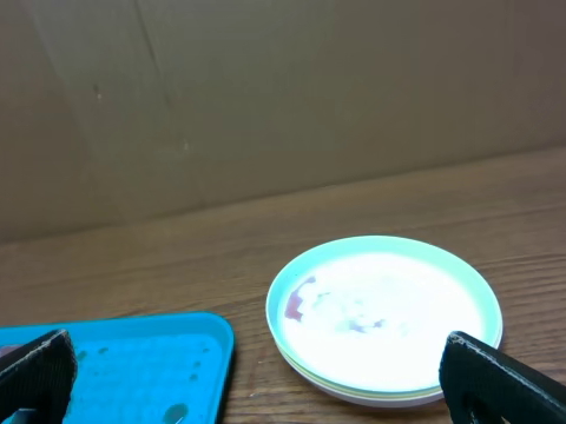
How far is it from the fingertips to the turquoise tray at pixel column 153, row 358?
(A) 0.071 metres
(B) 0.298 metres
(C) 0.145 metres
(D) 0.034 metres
B
